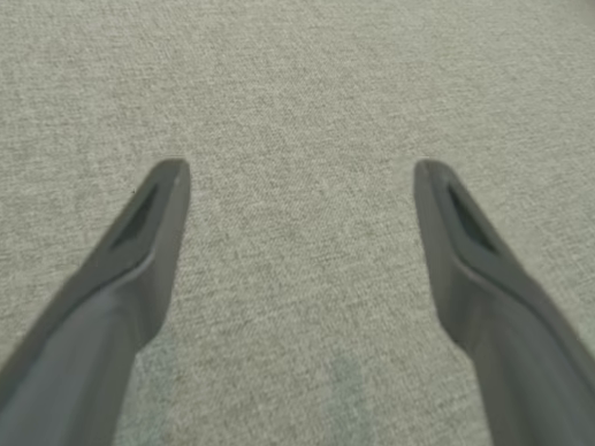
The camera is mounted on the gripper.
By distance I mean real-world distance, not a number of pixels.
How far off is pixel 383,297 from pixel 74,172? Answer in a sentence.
Pixel 74,172 and pixel 383,297 sit about 0.092 m from each other.
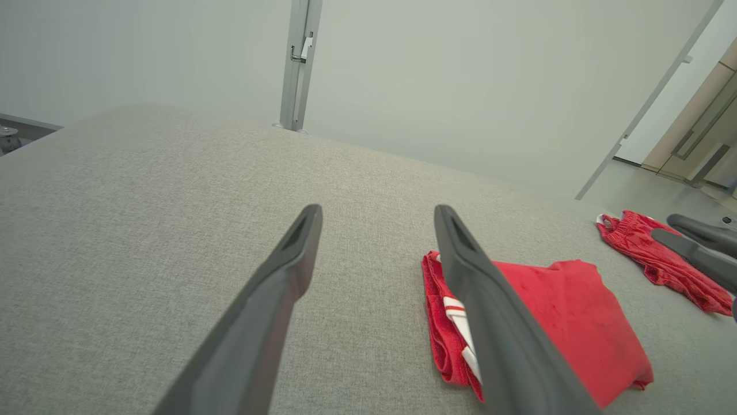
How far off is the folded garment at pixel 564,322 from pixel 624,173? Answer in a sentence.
Pixel 624,173 and the folded garment at pixel 564,322 sit about 3.135 m from each other.
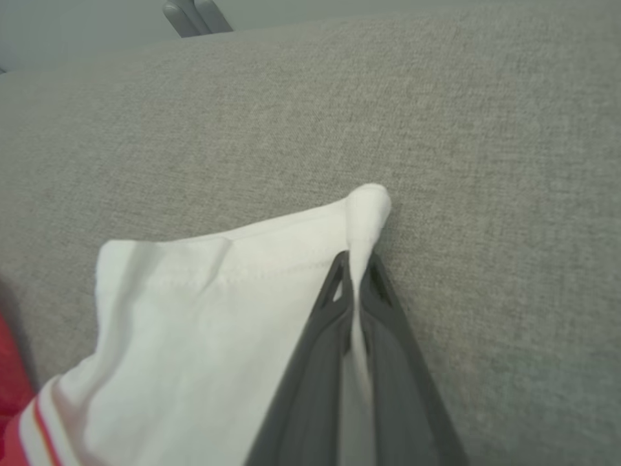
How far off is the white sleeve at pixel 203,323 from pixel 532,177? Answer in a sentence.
Pixel 532,177 and the white sleeve at pixel 203,323 sit about 0.103 m from each other.
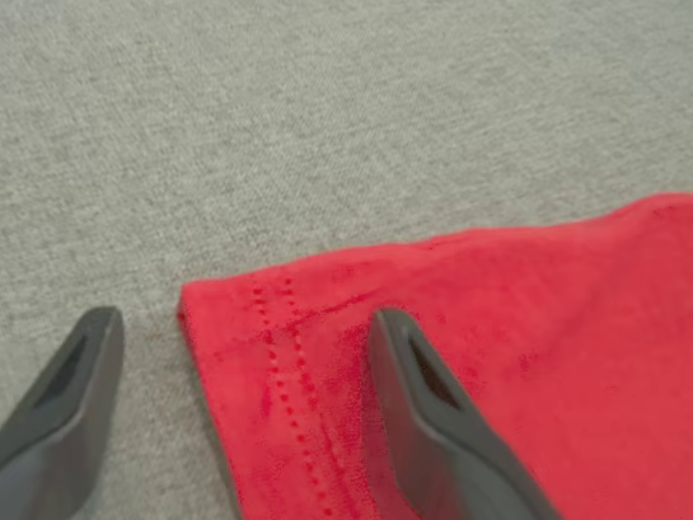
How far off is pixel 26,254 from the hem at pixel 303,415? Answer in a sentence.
The hem at pixel 303,415 and pixel 26,254 sit about 0.057 m from each other.
